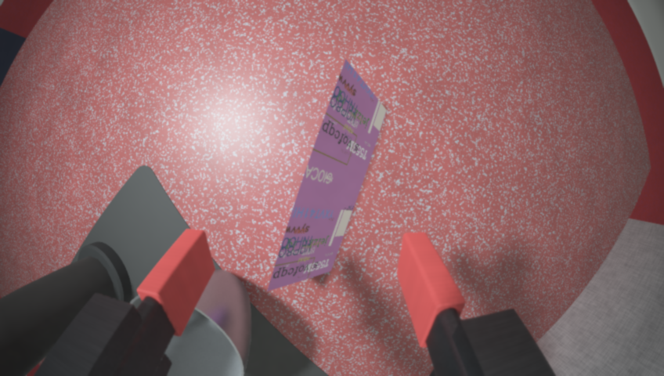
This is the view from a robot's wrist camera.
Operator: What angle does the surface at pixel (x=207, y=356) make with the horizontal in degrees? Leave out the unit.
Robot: 79
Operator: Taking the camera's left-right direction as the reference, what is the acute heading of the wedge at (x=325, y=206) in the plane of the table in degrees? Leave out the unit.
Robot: 71
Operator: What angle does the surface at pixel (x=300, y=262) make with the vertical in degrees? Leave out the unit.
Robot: 33
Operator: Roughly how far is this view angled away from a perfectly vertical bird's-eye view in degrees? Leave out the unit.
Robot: 5
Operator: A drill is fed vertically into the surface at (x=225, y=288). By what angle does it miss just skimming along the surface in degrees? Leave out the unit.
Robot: 11
